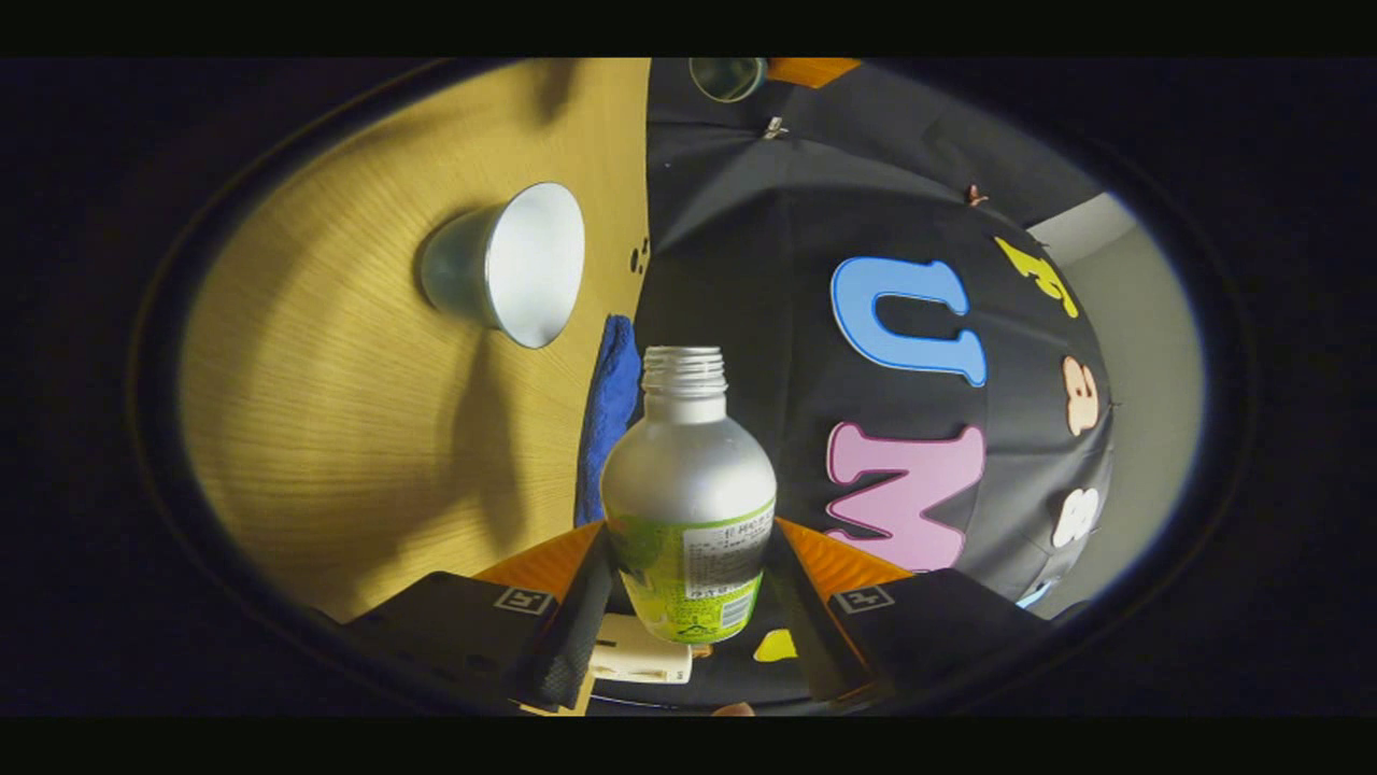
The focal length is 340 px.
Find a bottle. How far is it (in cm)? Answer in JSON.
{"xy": [685, 471], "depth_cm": 9.5}
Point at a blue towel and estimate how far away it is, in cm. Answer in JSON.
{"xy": [614, 385], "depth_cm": 43.5}
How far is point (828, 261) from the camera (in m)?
0.443
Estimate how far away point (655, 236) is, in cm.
51.8
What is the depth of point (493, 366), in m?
0.176
